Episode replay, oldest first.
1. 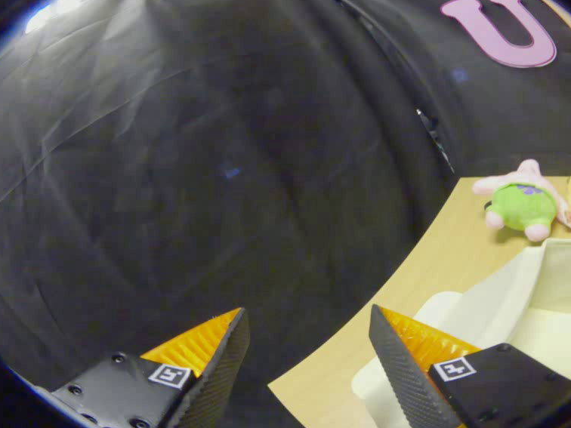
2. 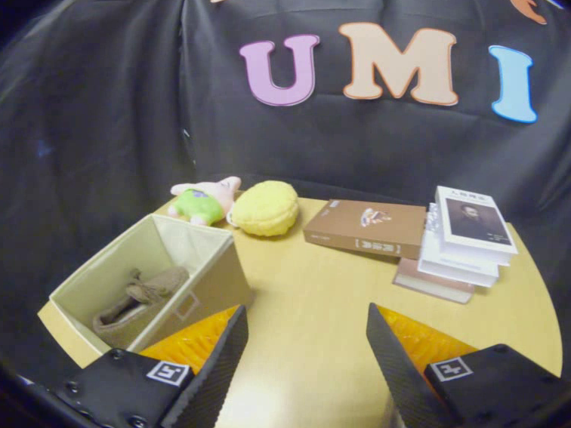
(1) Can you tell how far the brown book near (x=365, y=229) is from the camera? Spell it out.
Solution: twenty inches
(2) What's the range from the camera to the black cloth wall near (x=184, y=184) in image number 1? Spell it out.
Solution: eighteen inches
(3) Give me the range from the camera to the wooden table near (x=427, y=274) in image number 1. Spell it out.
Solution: eighteen inches
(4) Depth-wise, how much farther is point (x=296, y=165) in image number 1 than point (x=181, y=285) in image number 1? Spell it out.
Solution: three inches
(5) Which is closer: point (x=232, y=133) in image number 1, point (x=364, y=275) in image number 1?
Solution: point (x=232, y=133) in image number 1
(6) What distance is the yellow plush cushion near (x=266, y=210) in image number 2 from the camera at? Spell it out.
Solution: twenty-two inches
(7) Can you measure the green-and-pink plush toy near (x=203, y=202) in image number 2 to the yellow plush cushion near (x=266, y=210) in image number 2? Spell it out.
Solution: seven inches
